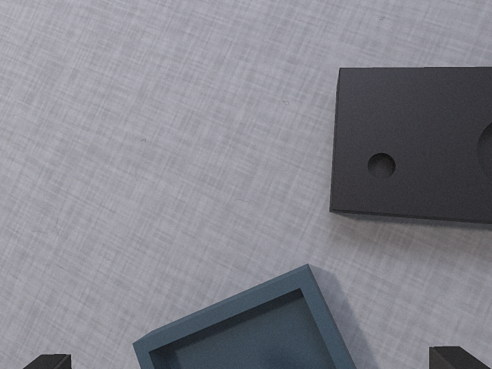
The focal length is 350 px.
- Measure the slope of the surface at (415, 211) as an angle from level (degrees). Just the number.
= 1
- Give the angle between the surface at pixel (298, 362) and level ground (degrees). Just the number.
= 0
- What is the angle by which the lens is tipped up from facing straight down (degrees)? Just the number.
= 13
